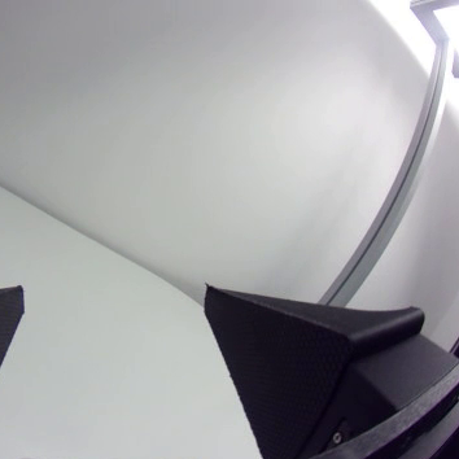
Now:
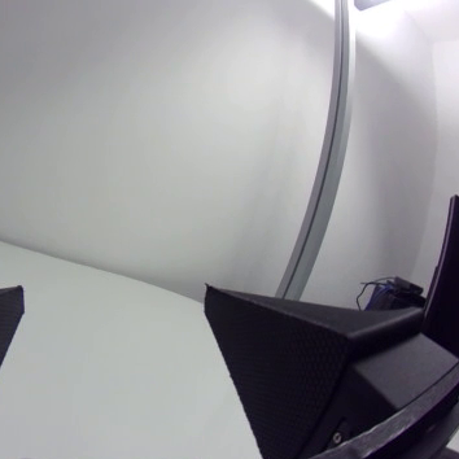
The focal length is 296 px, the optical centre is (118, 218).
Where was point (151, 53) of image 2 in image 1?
[238, 64]
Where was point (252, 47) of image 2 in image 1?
[340, 82]
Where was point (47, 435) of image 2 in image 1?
[47, 430]
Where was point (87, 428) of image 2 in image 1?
[81, 430]
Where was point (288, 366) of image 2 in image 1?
on the gripper
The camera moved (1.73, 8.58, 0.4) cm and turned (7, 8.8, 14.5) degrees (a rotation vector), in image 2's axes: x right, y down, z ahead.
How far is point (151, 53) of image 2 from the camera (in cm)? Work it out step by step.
Match in image 1: (238, 64)
Lens distortion: too large to triangulate
Estimated depth ~ 72.4 cm
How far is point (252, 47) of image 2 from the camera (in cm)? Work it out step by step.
Match in image 1: (340, 82)
Lens distortion: too large to triangulate
Estimated depth ~ 74.4 cm
